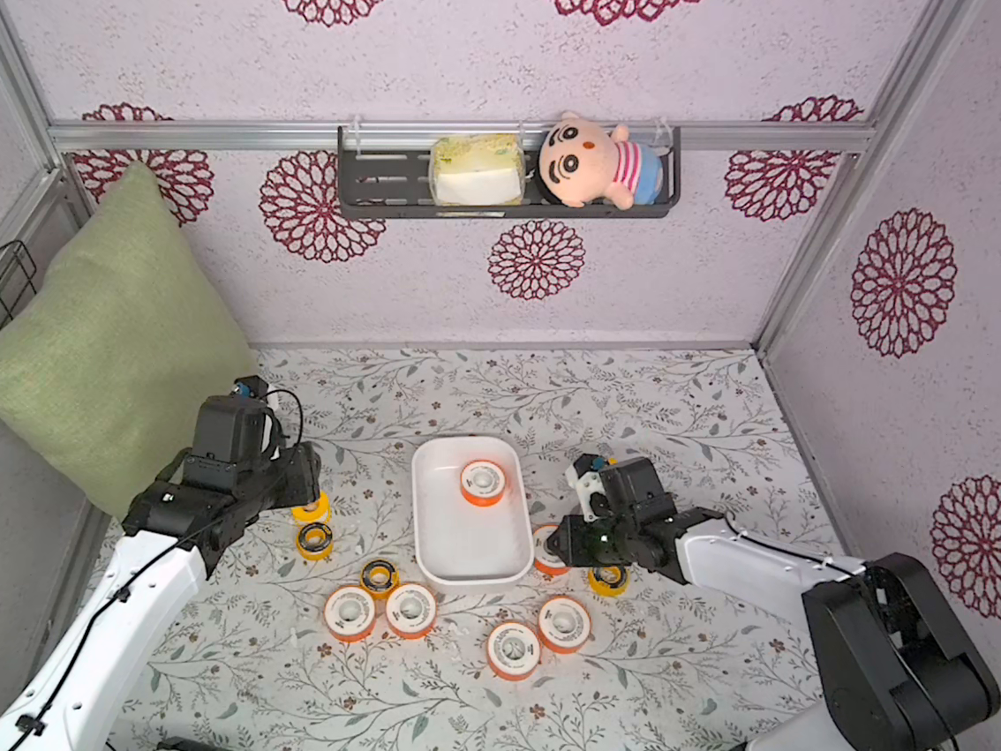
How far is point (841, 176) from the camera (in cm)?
101.8
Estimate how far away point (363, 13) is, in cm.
84.5
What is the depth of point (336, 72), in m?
0.898
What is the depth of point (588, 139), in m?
0.865
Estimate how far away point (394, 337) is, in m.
1.277
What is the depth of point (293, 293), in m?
1.200
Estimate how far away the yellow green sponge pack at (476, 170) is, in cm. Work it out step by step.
Actual span ≈ 13.6 cm
Endpoints: (427, 170), (524, 170)
Apparent span = 524 − 427 = 97 px
Focal length ≈ 660 px
Depth = focal length × actual span / apparent span = 660 × 13.6 / 97 = 92.5 cm
